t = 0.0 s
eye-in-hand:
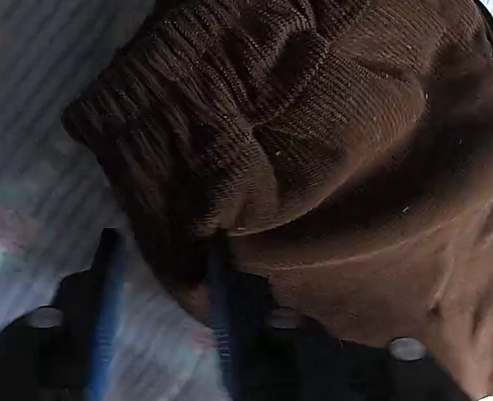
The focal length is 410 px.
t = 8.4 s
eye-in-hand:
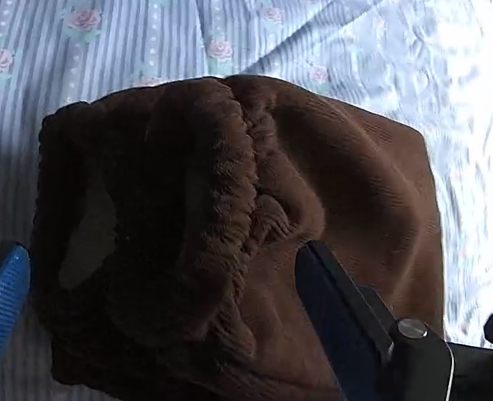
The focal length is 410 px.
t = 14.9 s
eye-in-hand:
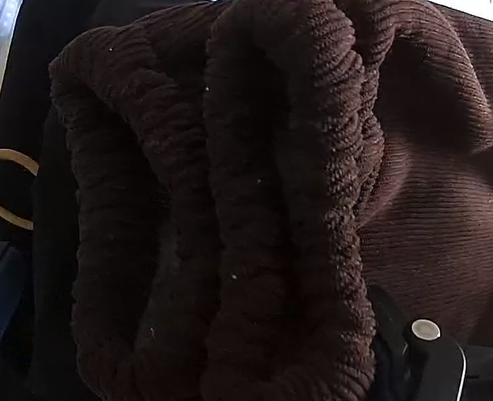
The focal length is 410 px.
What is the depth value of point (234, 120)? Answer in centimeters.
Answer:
7.4 cm.
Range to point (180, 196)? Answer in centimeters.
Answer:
7.9 cm.
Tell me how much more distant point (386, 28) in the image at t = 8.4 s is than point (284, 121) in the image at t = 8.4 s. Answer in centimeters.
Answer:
23.7 cm.
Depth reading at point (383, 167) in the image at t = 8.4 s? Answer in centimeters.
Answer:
21.7 cm.
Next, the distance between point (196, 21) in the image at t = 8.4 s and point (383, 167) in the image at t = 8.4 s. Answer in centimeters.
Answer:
17.4 cm.
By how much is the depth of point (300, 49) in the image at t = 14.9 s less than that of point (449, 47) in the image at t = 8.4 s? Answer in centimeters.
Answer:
43.7 cm.
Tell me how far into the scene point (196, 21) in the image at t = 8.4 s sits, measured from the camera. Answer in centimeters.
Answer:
28.6 cm.
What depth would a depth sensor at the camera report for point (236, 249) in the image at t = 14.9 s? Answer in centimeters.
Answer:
7.5 cm.
